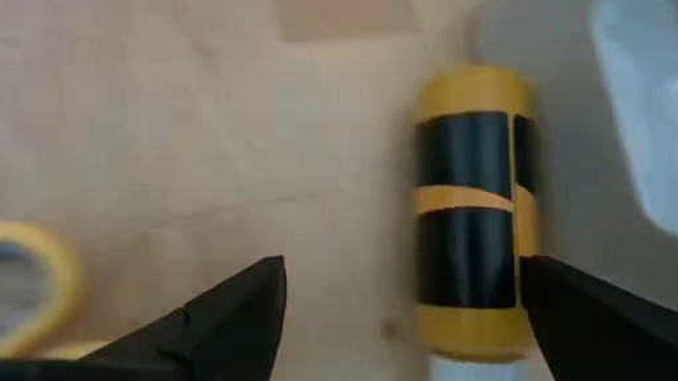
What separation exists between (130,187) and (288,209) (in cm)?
4.1

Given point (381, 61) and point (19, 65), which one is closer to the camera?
point (19, 65)

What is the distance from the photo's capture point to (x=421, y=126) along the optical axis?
11.7cm

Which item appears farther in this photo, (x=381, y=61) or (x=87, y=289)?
(x=381, y=61)

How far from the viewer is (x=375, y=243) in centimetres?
12.5

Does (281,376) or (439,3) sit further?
(439,3)

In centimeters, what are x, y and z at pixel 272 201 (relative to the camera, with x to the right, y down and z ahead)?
(-1.8, 0.3, 11.9)

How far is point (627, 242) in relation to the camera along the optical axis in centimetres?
9.9

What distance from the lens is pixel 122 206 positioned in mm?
110

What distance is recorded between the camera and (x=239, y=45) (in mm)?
123

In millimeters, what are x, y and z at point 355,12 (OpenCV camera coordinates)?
(5, -56, 133)

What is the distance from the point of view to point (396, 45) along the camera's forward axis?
0.135m

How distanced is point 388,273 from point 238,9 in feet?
0.289

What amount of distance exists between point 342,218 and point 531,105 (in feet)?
0.203

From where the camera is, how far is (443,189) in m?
0.107

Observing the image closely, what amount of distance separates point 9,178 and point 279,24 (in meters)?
0.080

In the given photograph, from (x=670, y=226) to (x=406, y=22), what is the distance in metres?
0.094

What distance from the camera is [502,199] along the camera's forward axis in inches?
4.06

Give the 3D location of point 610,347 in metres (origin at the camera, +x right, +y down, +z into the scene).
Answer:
(0.047, 0.027, 0.070)

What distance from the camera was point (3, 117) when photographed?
107 mm
